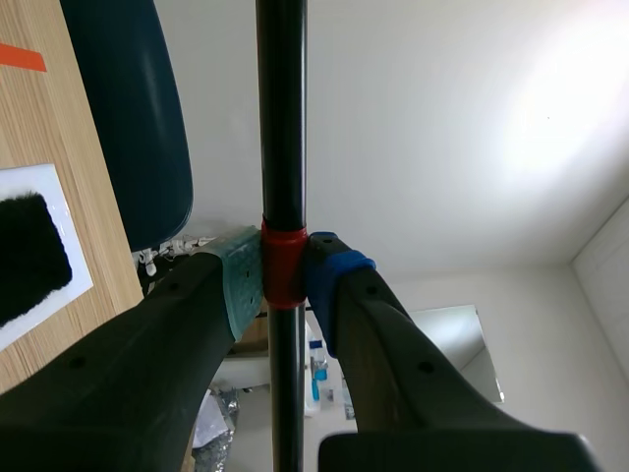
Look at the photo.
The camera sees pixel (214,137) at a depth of 1.55 m.
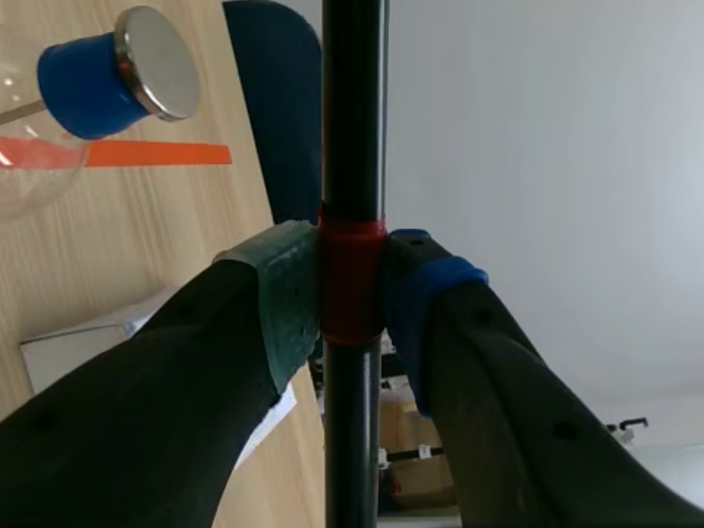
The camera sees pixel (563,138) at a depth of 1.49 m.
